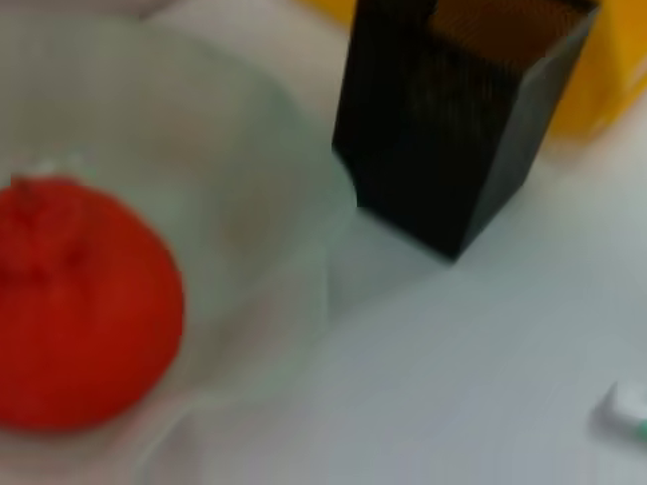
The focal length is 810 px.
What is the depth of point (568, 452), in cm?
29.9
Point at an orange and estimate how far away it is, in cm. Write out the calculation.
Pixel: (59, 303)
Opposite edges: (76, 181), (76, 429)
Size in pixels = 429 - 181 = 248 px
True size ≈ 7.9 cm
Distance = focal length * true size / size in pixels = 810 * 7.9 / 248 = 25.8 cm
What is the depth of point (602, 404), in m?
0.316
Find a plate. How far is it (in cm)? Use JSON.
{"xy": [235, 165], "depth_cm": 33.9}
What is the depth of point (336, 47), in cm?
45.3
